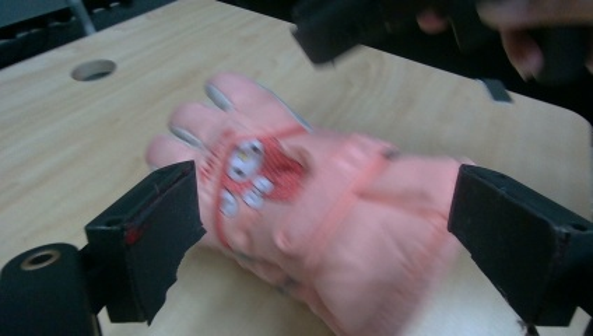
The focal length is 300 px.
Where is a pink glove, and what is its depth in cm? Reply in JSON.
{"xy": [323, 206], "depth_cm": 14.2}
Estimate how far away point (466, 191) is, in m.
0.089
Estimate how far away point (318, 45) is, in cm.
14.6
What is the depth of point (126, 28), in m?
0.440
